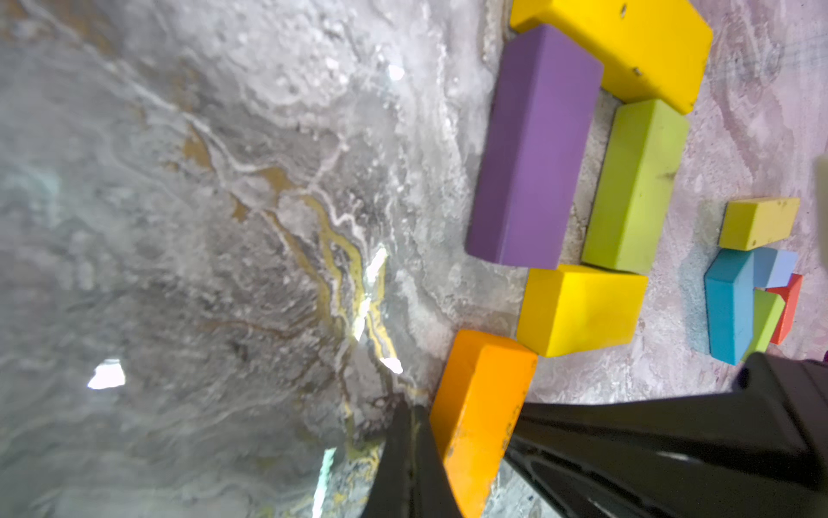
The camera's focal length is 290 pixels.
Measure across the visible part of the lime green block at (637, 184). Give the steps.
Real size ≈ 3.2 cm
Edge pixels: (600, 176), (672, 193)
Apparent size = √((672 − 600)² + (193 − 176)²) = 74 px
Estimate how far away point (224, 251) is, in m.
0.064
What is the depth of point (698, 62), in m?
0.112
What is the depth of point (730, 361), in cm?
22.4
